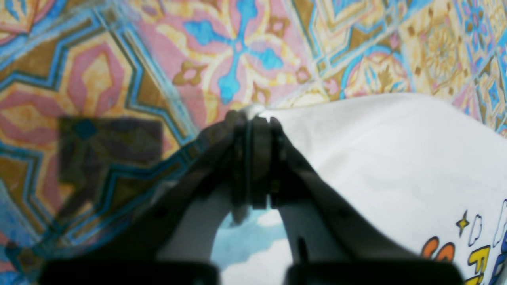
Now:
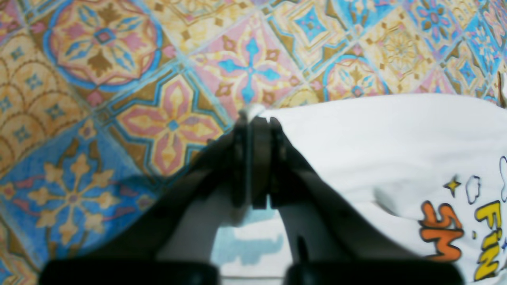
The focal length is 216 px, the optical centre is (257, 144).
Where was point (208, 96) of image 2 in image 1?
[159, 83]
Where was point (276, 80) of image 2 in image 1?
[277, 70]
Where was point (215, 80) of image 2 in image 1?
[175, 54]
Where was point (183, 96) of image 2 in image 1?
[111, 77]
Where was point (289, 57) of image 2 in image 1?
[302, 34]
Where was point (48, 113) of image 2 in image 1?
out of view
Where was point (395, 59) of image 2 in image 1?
[434, 63]
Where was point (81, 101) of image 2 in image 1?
out of view
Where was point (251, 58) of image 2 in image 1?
[242, 26]
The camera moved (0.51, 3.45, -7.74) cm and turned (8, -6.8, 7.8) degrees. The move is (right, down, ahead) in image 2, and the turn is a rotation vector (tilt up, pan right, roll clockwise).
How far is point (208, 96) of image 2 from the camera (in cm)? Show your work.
Same point in image 1: (159, 83)
Lens distortion: small
With the camera's turn undone = (159, 83) rotated by (-8, 6.8, -7.8) degrees = (186, 128)
Disparity in y = 128 - 96 = 32 px
Pixels from centre = 128 - 144 = -16 px
Depth = (focal length × move down - pixels from centre × move ahead) / disparity = (216 × 3.45 - (-16) × (-7.74)) / 32 = (745.2 - 123.84) / 32 = 621.36 / 32 = 19.4 cm
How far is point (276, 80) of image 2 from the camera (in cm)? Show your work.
Same point in image 1: (277, 70)
Lens distortion: small
With the camera's turn undone = (277, 70) rotated by (-8, 6.8, -7.8) degrees = (294, 98)
Disparity in x = 294 - 276 = 18 px
Pixels from centre = 294 - 257 = 37 px
Depth = (focal length × move right - pixels from centre × move ahead) / disparity = (216 × 0.51 - 37 × (-7.74)) / 18 = (110.16 - (-286.38)) / 18 = 396.54 / 18 = 22.0 cm
